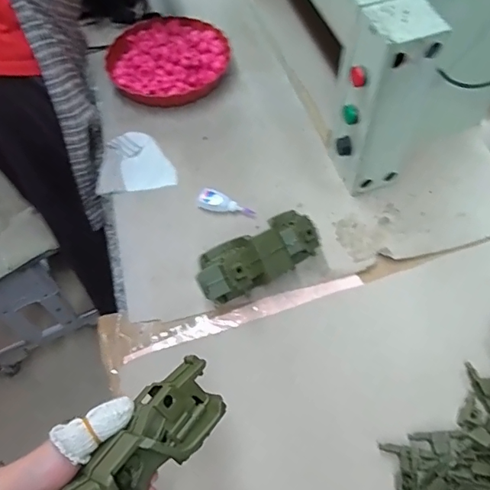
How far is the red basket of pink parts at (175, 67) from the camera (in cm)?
95.2
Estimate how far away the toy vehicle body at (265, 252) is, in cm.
68.2
